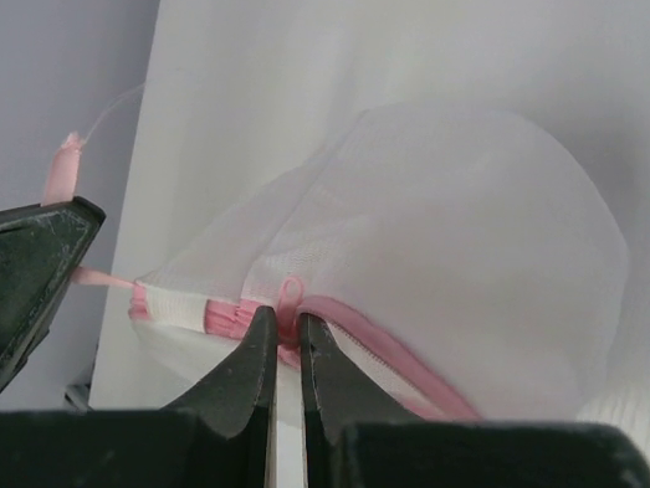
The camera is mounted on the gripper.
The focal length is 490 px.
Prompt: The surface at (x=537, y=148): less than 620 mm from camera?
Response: Yes

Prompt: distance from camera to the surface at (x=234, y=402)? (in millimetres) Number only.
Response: 79

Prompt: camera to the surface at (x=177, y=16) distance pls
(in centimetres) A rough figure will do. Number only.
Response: 60

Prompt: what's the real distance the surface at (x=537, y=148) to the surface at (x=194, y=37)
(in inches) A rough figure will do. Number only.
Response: 17

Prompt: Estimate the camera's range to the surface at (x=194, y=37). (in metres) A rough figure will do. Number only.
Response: 0.56

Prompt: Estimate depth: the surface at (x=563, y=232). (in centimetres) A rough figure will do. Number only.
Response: 27

